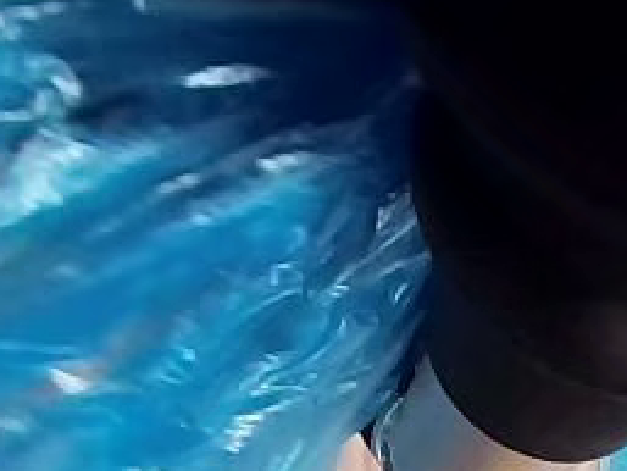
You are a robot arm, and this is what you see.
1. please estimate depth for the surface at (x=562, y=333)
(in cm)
About 8.3 centimetres.
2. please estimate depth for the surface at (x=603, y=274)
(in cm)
About 7.6 centimetres.
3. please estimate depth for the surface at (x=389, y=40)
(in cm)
About 9.9 centimetres.
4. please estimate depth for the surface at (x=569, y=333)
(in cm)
About 8.3 centimetres.
